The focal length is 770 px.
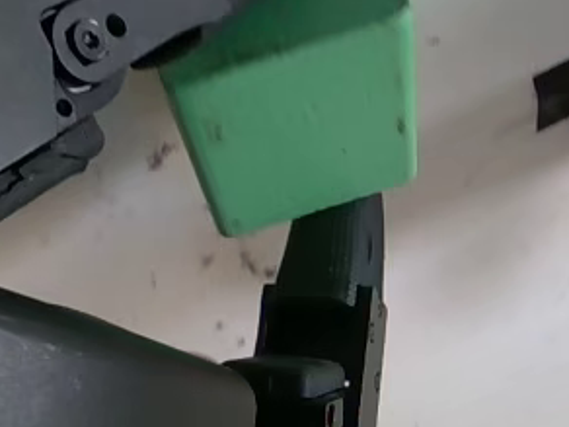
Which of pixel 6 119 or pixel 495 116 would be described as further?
pixel 495 116

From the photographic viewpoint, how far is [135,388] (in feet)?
0.242

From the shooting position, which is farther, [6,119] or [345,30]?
[345,30]

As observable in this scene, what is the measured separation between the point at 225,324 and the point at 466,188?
102 mm

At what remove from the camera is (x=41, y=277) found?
0.237m

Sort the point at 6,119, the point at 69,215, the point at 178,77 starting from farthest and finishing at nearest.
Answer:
the point at 69,215 → the point at 178,77 → the point at 6,119

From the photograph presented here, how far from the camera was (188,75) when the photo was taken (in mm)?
118

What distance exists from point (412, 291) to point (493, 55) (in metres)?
0.125

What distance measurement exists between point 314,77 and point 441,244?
0.184 meters

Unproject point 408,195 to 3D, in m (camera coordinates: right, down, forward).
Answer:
(0.040, -0.006, 0.262)

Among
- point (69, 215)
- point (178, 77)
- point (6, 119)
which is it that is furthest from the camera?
point (69, 215)

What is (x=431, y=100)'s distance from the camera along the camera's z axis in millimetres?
227

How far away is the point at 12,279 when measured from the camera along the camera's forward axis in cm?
23.4

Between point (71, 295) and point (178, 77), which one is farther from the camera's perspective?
point (71, 295)

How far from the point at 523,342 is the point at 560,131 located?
0.537 ft

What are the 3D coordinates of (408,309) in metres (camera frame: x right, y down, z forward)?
(0.050, 0.040, 0.330)

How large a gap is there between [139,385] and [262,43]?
0.063 meters

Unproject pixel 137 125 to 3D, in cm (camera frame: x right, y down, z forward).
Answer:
(-3.9, -2.3, 19.9)

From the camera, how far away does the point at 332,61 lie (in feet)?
0.398

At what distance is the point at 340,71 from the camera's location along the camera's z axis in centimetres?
12.3

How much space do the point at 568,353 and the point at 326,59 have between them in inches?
13.54

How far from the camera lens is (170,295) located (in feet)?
0.877

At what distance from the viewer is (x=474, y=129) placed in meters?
0.245
